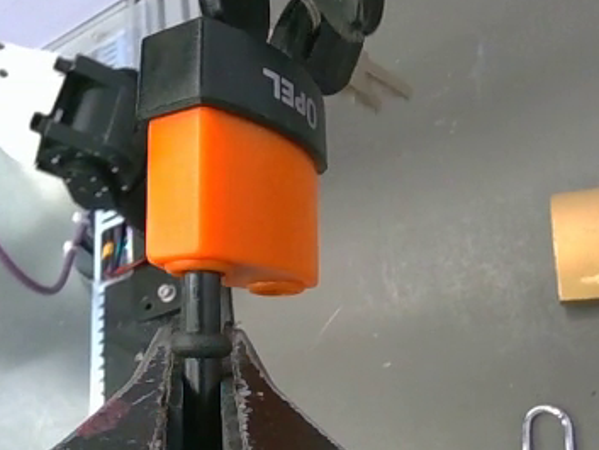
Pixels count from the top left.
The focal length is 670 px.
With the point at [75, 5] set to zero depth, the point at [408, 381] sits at -13.2in.
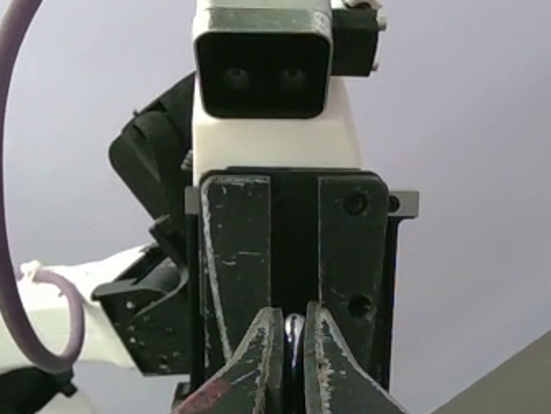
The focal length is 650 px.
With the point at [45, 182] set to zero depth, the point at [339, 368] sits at -25.6in.
